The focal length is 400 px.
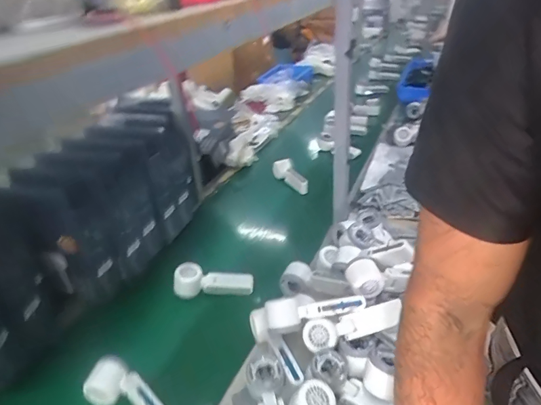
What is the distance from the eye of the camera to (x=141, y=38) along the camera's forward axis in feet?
1.057

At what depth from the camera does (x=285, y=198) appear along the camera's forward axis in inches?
57.50

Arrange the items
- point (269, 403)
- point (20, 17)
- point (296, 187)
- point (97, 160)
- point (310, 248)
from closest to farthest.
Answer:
point (20, 17) < point (269, 403) < point (97, 160) < point (296, 187) < point (310, 248)

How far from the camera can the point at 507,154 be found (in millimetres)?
263

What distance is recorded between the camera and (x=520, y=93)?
234mm

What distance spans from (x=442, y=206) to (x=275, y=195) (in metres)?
1.128

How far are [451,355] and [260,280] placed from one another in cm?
112.9

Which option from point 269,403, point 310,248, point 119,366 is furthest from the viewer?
point 310,248

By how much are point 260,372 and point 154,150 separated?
0.548 m

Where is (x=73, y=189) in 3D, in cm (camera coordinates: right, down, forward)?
(-37.2, -2.4, 74.8)

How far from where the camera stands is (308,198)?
1.514 meters

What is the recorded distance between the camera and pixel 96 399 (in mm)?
640

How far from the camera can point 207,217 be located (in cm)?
122.9

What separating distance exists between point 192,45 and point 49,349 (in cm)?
62.5

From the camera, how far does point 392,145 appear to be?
1459 millimetres

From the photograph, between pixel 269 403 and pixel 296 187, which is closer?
pixel 269 403

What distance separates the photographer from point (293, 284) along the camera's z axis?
796mm

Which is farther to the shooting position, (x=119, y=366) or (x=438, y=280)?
(x=119, y=366)

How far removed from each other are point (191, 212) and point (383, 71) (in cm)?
178.2

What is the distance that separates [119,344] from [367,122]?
1.319 metres

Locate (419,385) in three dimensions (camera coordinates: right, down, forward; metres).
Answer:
(0.134, 0.163, 0.354)

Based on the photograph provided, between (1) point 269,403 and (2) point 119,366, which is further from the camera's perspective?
(2) point 119,366

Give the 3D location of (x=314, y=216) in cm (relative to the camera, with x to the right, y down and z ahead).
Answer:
(17.1, 5.4, 154.6)
